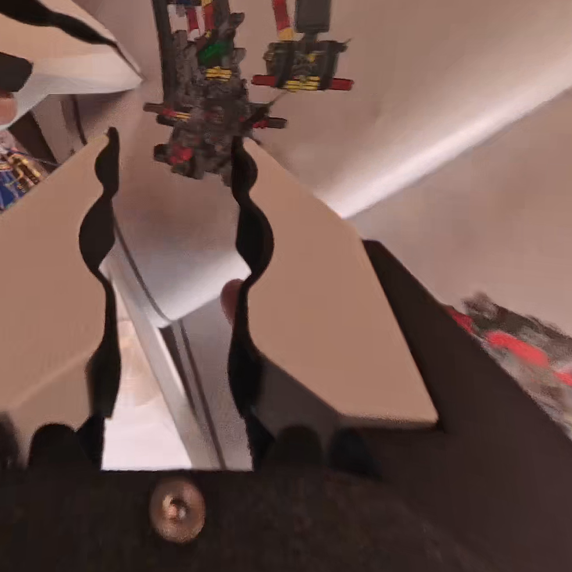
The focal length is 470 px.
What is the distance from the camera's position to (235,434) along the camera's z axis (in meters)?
0.199

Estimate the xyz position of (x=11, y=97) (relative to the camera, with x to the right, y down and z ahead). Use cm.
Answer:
(-10.2, -6.9, 14.6)

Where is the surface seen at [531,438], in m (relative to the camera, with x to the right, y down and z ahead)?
(0.029, 0.017, 0.075)

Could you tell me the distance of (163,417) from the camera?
1.172ft

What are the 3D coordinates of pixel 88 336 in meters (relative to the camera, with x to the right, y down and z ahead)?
(-0.031, 0.008, 0.071)

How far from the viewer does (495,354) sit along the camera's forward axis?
0.558 feet

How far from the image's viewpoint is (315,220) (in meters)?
0.101

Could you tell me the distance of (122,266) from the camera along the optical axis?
0.191 meters

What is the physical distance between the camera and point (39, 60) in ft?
0.444

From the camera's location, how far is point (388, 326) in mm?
84

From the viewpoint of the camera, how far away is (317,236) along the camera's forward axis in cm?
9.7

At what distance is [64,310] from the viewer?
73 mm
